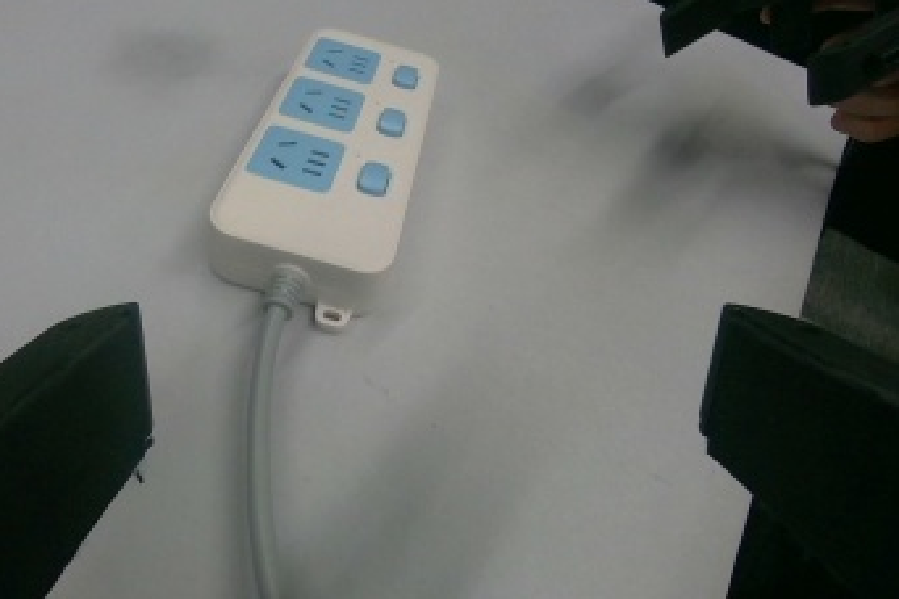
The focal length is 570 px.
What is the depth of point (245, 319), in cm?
21.3
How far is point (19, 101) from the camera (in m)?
0.268
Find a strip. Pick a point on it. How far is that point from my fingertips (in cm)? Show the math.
Where the fingertips would meet: pixel (425, 316), depth: about 11.2 cm
Strip: pixel (322, 166), depth: about 23.1 cm
Forward = object depth - fingertip depth = 23.1 - 11.2 = 11.9 cm
Right of the fingertips: about -3.0 cm
Down from the fingertips: about -5.4 cm
Straight-line distance = sqrt(forward^2 + right^2 + down^2) = sqrt(11.9^2 + (-3.0)^2 + (-5.4)^2) = 13.4 cm
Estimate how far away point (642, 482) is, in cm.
20.1
